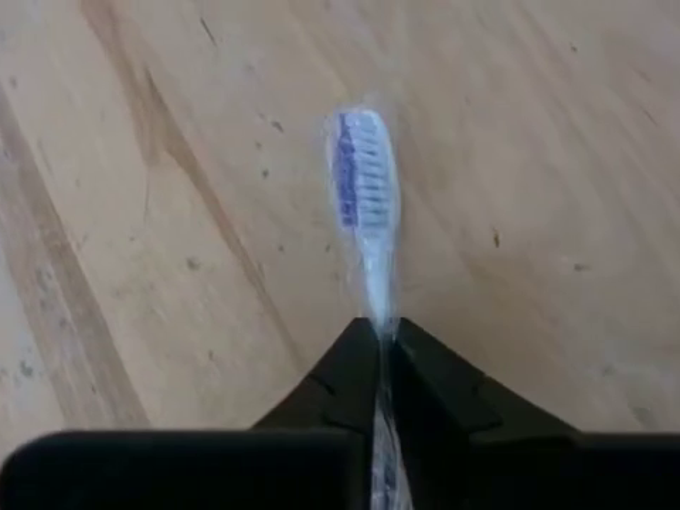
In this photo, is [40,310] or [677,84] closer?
[677,84]

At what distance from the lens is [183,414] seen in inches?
4.65

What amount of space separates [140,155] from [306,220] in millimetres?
54

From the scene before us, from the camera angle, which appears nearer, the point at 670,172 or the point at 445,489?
the point at 445,489

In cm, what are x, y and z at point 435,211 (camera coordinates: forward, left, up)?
(11.0, -2.3, 1.0)

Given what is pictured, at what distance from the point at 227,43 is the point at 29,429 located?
0.123m

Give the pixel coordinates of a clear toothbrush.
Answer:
(363, 184)

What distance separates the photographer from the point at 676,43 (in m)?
0.103

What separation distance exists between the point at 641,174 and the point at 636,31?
0.111ft

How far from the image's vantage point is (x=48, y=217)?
13.5 cm

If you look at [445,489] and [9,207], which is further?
[9,207]

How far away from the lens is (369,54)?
0.119 metres

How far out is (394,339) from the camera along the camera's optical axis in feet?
0.306

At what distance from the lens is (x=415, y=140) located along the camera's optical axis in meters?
0.114

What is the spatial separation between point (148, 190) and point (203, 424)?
6.6 cm

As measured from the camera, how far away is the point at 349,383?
7.1cm

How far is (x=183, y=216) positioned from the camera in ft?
0.411

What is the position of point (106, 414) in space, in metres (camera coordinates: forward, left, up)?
(0.123, 0.063, -0.043)
